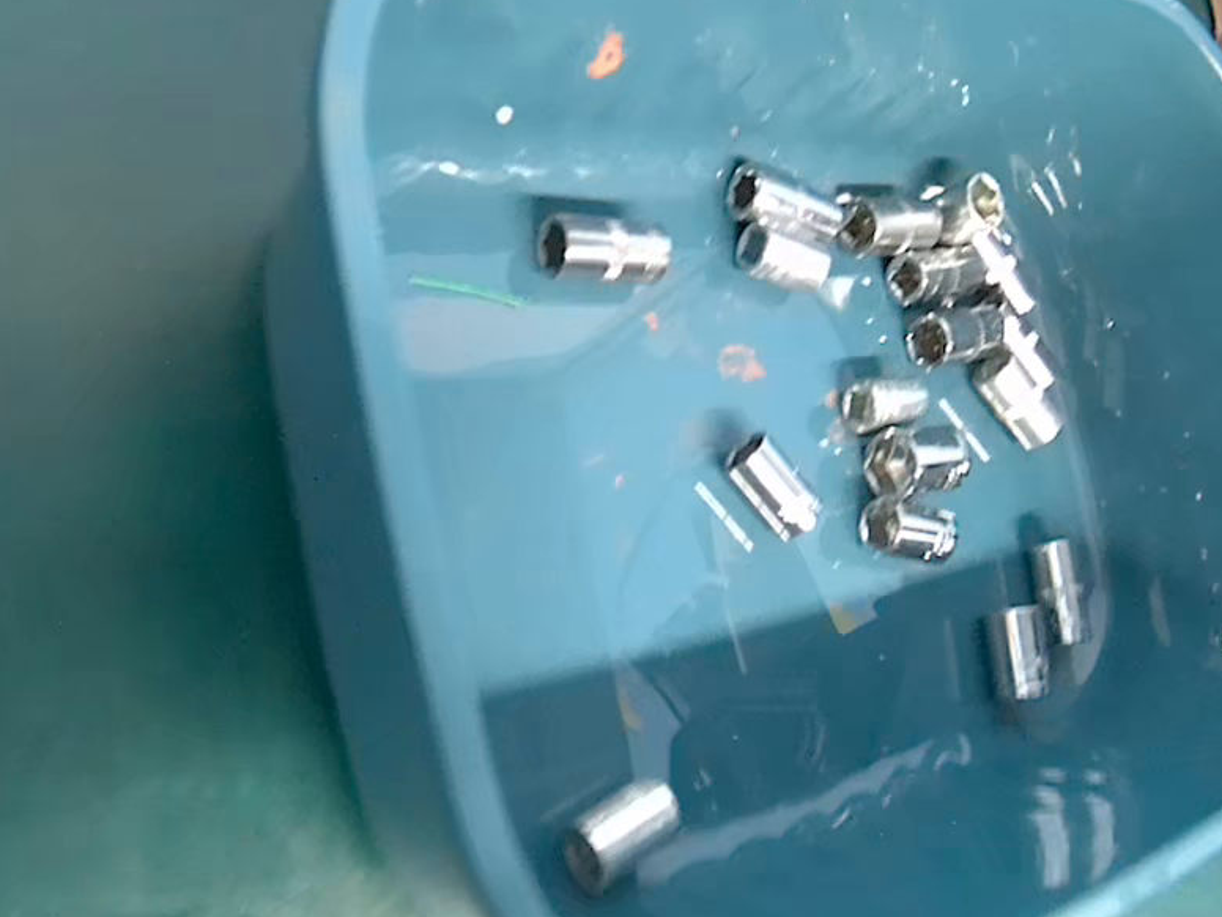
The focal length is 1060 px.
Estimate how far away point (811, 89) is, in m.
0.225
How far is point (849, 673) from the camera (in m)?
0.237
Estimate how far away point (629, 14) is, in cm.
18.2
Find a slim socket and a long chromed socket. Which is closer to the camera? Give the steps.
Slim socket: at (759, 197), depth ≈ 23.3 cm
Long chromed socket: at (633, 821), depth ≈ 19.7 cm
Compare the depths: 19.7 < 23.3
Closer to the camera: long chromed socket
